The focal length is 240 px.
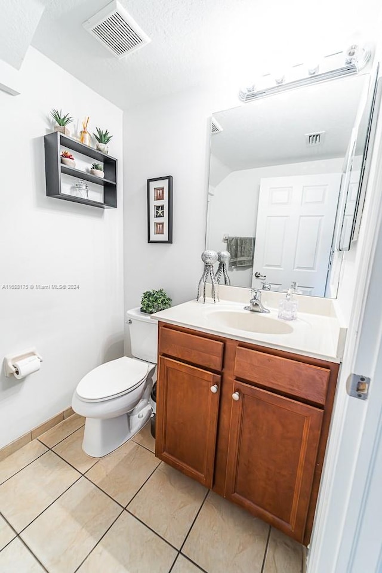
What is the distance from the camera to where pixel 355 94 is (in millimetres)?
1147

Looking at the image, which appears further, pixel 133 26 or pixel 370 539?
pixel 133 26

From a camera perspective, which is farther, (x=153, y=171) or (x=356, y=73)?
(x=153, y=171)

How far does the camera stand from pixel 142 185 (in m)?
1.81

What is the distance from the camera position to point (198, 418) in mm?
1108

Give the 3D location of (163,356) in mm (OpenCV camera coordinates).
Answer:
(-136, 347, 1182)

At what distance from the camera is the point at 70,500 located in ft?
3.80

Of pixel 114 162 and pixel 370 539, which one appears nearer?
pixel 370 539

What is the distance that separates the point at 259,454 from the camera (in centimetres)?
97

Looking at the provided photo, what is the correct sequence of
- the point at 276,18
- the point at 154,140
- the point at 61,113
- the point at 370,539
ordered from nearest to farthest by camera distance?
the point at 370,539 → the point at 276,18 → the point at 61,113 → the point at 154,140

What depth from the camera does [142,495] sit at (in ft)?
3.91

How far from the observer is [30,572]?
0.90 m

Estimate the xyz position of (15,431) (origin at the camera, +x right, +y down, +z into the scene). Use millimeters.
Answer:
(-1051, 869, 1420)

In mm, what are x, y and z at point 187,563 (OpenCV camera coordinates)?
(-15, 1104, 944)

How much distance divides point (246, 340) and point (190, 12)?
1454 millimetres

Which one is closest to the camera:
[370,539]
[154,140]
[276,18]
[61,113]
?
[370,539]

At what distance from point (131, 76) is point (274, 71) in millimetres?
852

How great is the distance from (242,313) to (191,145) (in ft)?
3.78

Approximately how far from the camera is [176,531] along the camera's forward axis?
1.05 m

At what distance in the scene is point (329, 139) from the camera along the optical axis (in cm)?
123

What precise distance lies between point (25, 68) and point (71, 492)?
2216 millimetres

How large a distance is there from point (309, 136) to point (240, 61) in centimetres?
57

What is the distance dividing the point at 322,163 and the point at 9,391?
2154 millimetres
